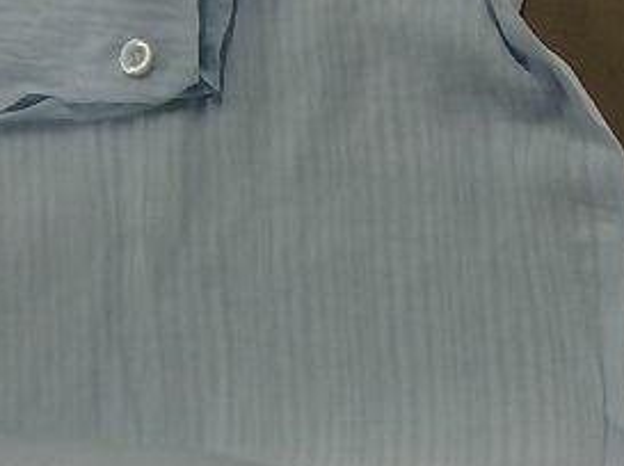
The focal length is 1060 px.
<question>Depth check: is the spot at pixel [568, 220] in front of the spot at pixel [74, 3] from the camera's point of view?</question>
<answer>Yes</answer>
<question>Estimate how far the spot at pixel [218, 158] lies from the spot at pixel [568, 220] in the physical scene. (in millimeters) Number only.</question>
<answer>114</answer>
<question>How far into the scene is the spot at pixel [126, 42], counting from the camera (millimeters)? Number only.</question>
<answer>351</answer>
<question>Work out how far the spot at pixel [104, 343] is from the camera's viewpoint. (in millimeters) Number only.</question>
<answer>357</answer>
<question>need distance the spot at pixel [74, 3] to the spot at pixel [126, 42]
(in millimeters) Number only.</question>
<answer>24</answer>
